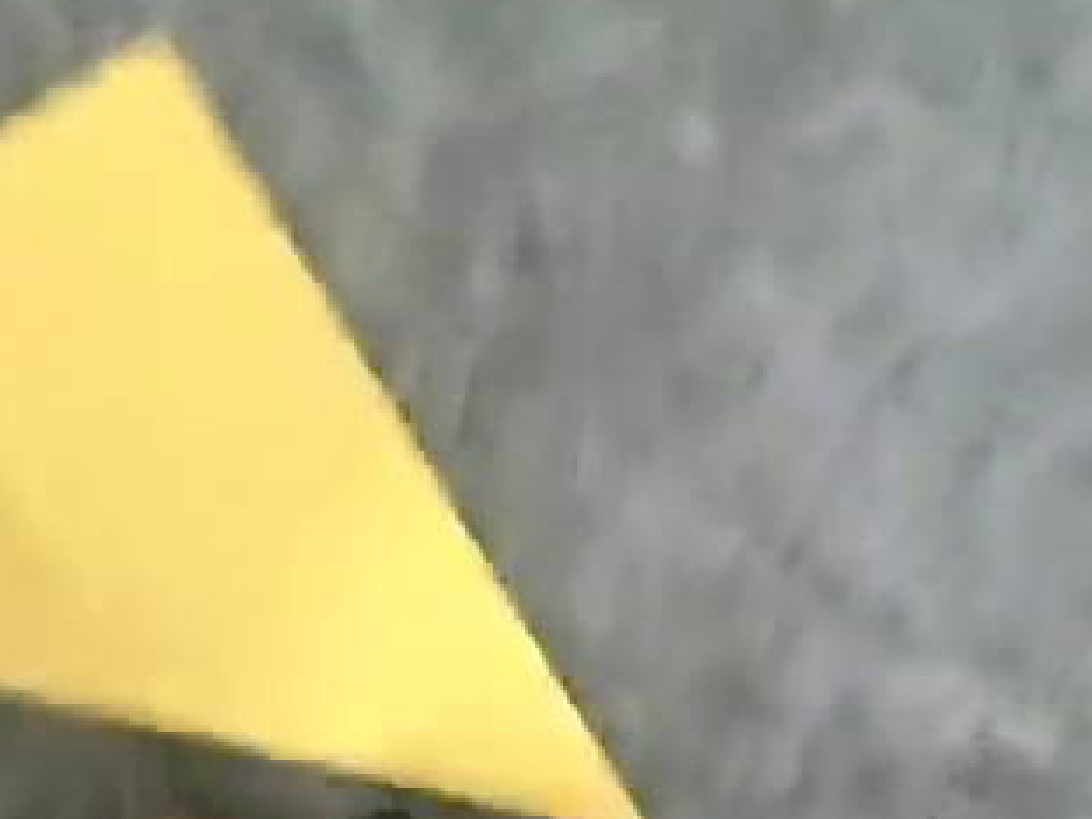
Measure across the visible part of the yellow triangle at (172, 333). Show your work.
Real span: about 5.1 cm
Opposite edges: (85, 708), (220, 128)
Span in pixels = sqrt((220 - 85)^2 + (708 - 128)^2) = 596 px
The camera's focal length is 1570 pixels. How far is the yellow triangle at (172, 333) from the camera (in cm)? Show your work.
Distance = focal length * real span / span in pixels = 1570 * 5.1 / 596 = 13.4 cm
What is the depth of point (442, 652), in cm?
13.5
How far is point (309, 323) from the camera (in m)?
0.134
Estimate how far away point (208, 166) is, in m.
0.134
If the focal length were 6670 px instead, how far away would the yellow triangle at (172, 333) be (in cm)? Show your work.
Distance = focal length * real span / span in pixels = 6670 * 5.1 / 596 = 57.1 cm
